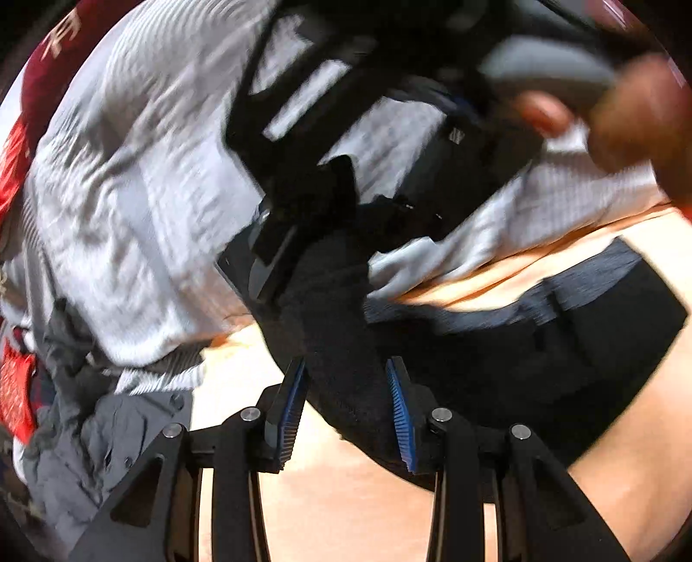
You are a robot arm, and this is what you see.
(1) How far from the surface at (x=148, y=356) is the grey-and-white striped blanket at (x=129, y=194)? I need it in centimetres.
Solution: Estimated: 22.8 cm.
